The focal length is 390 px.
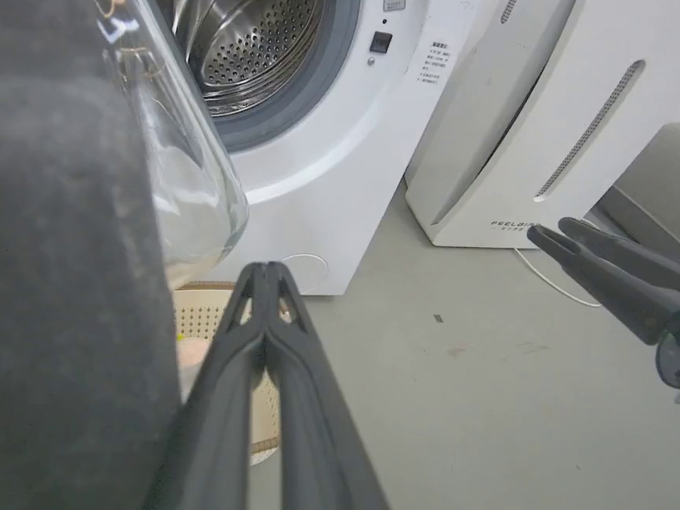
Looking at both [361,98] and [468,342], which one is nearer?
[361,98]

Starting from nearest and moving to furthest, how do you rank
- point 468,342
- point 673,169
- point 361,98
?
point 361,98, point 468,342, point 673,169

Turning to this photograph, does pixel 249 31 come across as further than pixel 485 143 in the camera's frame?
No

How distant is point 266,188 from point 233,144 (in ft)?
0.28

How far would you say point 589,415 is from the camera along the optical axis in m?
0.78

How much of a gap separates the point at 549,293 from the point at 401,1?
829 mm

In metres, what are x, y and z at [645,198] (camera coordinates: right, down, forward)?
(0.969, -0.183, 1.355)

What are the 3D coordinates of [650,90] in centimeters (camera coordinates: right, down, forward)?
(58.6, -31.2, 79.2)

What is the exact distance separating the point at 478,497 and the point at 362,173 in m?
0.51

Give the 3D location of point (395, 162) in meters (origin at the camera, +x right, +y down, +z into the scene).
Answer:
(0.077, -0.132, 0.568)

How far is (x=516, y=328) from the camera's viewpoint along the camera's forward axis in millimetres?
901

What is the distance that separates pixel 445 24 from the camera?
44.4cm

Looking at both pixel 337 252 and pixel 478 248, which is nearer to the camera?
pixel 337 252

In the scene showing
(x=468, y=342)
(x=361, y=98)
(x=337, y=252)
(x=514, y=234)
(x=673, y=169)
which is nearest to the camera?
(x=361, y=98)

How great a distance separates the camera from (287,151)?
0.53 metres

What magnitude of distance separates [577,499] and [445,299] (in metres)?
0.41

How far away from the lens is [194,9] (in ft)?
2.20

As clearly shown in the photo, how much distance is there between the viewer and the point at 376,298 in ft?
2.76

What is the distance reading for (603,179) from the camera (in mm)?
954

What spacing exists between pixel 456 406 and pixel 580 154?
586mm

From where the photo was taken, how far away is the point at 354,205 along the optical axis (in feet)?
1.99

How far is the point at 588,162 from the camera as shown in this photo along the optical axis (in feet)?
2.94

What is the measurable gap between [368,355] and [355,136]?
404 millimetres
